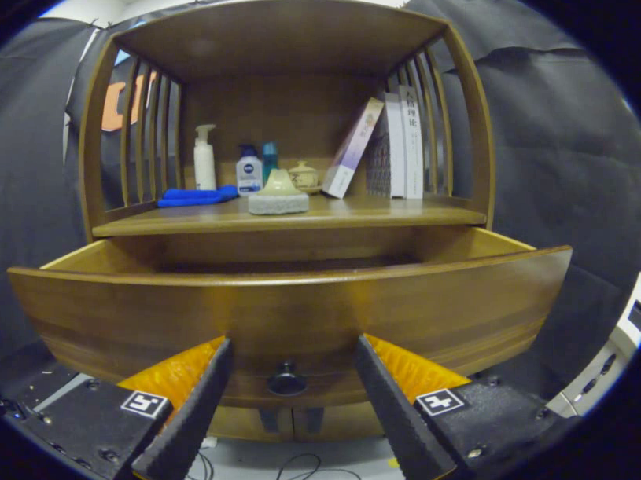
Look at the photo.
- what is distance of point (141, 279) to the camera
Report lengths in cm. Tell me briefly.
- Point (141, 279) sits 11.8 centimetres from the camera.
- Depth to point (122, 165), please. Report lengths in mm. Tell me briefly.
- Point (122, 165) is at a depth of 306 millimetres.
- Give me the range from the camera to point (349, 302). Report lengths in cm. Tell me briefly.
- The estimated depth of point (349, 302) from the camera is 13.5 centimetres.
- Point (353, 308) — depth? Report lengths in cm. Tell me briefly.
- In this image, the depth of point (353, 308) is roughly 13.7 centimetres.
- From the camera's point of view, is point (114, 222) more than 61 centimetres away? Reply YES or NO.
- NO.
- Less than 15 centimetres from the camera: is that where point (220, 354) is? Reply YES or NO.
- YES.
